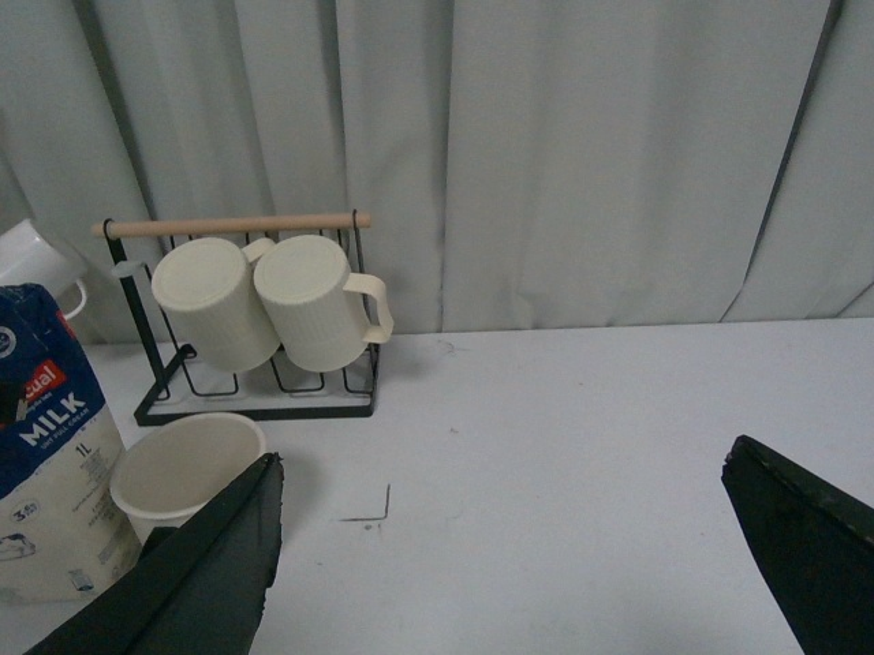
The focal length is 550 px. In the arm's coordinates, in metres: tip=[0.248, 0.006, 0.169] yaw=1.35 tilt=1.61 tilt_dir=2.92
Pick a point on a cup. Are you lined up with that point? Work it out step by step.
Cup: at (171, 474)
Spot straight below the gripper: below the picture
Gap right in the picture ≈ -0.206 m
Gap up in the picture ≈ 0.218 m
Picture right, in the arm's axes = (cos(yaw), sin(yaw)) = (cos(1.35), sin(1.35)) = (0.219, 0.976)
Picture up, in the arm's axes = (-sin(yaw), cos(yaw)) = (-0.976, 0.219)
Move = gap right · picture right + gap up · picture up = -0.206 · (0.219, 0.976) + 0.218 · (-0.976, 0.219) = (-0.258, -0.153) m
New position = tip + move = (0.248, 0.006) + (-0.258, -0.153) = (-0.010, -0.147) m
Distance to move = √((-0.258)² + (-0.153)²) = 0.300 m
Lined up (within 0.02 m)? 0.300 ≥ 0.02, so no
